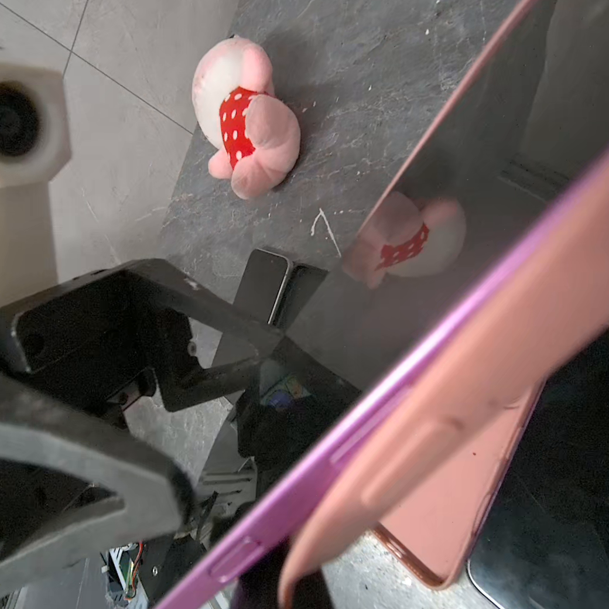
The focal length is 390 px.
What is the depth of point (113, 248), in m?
0.673
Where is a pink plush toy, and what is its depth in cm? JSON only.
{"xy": [249, 125], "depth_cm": 35.5}
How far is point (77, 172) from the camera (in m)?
0.614
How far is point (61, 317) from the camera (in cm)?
14.2
